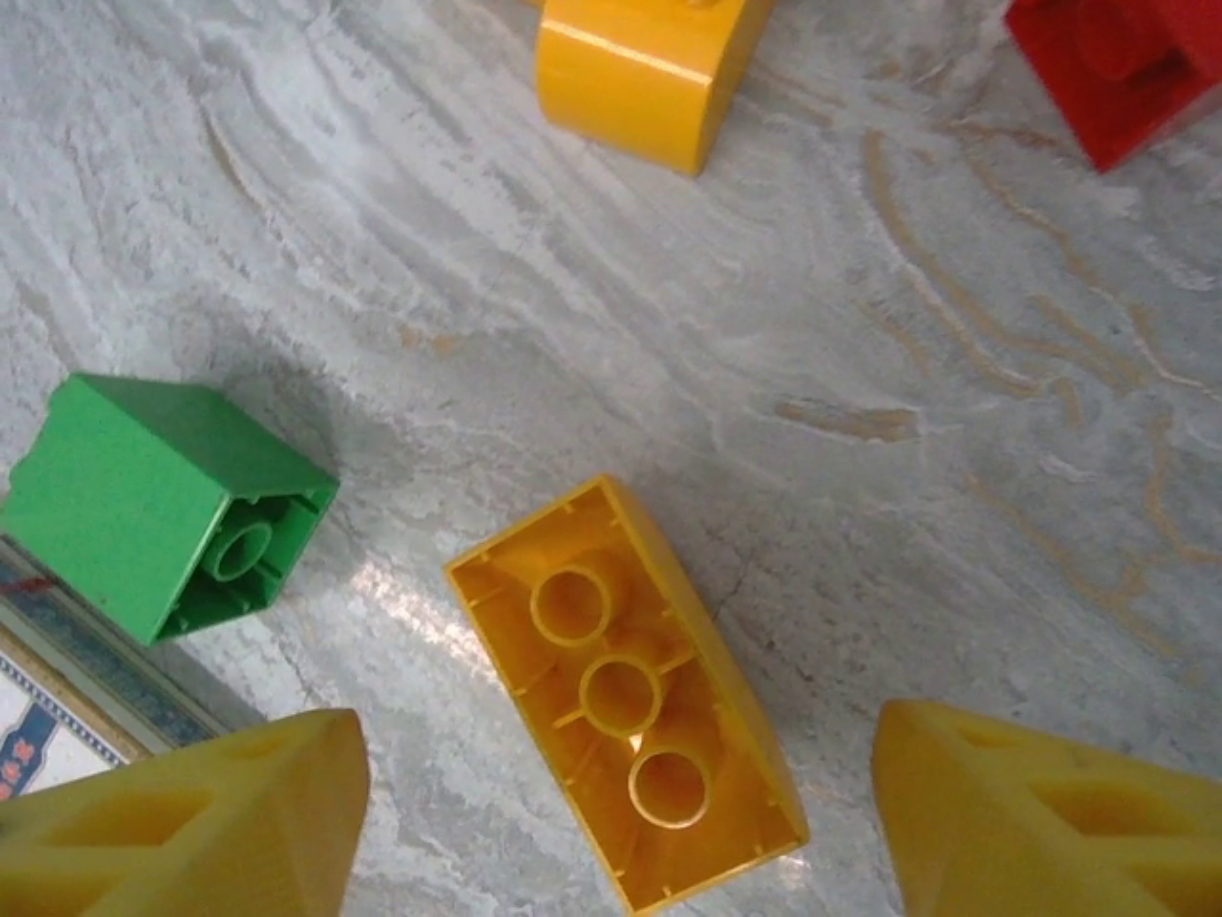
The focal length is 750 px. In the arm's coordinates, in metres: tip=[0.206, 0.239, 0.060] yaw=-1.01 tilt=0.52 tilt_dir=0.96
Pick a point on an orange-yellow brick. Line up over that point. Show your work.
Orange-yellow brick: at (621, 698)
Where the gripper would land: (655, 688)
Offset right in the image ~ -0.007 m
Offset up in the image ~ -0.003 m
Image right, in the arm's axes = (cos(yaw), sin(yaw)) = (cos(-1.01), sin(-1.01)) = (0.532, -0.847)
Image up, in the arm's axes = (-sin(yaw), cos(yaw)) = (0.847, 0.532)
Move = offset right * image right + offset up * image up = -0.007 * (0.532, -0.847) + (-0.003) * (0.847, 0.532) = (-0.006, 0.004) m
Goal = tip + move = (0.206, 0.239) + (-0.006, 0.004) = (0.200, 0.243) m
Length of the move = sqrt((-0.006)**2 + 0.004**2) = 0.007 m
Lined up to begin with (within 0.02 m)? 0.007 < 0.02, so yes
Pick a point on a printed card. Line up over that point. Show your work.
Printed card: at (46, 719)
Where the gripper would land: (655, 688)
Offset right in the image ~ -0.122 m
Offset up in the image ~ -0.012 m
Image right, in the arm's axes = (cos(yaw), sin(yaw)) = (cos(-1.01), sin(-1.01)) = (0.532, -0.847)
Image up, in the arm's axes = (-sin(yaw), cos(yaw)) = (0.847, 0.532)
Move = offset right * image right + offset up * image up = -0.122 * (0.532, -0.847) + (-0.012) * (0.847, 0.532) = (-0.075, 0.097) m
Goal = tip + move = (0.206, 0.239) + (-0.075, 0.097) = (0.131, 0.336) m
Length of the move = sqrt((-0.075)**2 + 0.097**2) = 0.123 m
Lined up to begin with (within 0.02 m)? 0.123 >= 0.02, so no
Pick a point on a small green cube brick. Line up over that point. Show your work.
Small green cube brick: at (165, 503)
Where the gripper would land: (655, 688)
Offset right in the image ~ -0.080 m
Offset up in the image ~ 0.030 m
Image right, in the arm's axes = (cos(yaw), sin(yaw)) = (cos(-1.01), sin(-1.01)) = (0.532, -0.847)
Image up, in the arm's axes = (-sin(yaw), cos(yaw)) = (0.847, 0.532)
Move = offset right * image right + offset up * image up = -0.080 * (0.532, -0.847) + 0.030 * (0.847, 0.532) = (-0.017, 0.084) m
Goal = tip + move = (0.206, 0.239) + (-0.017, 0.084) = (0.189, 0.323) m
Length of the move = sqrt((-0.017)**2 + 0.084**2) = 0.086 m
Lined up to begin with (within 0.02 m)? 0.086 >= 0.02, so no
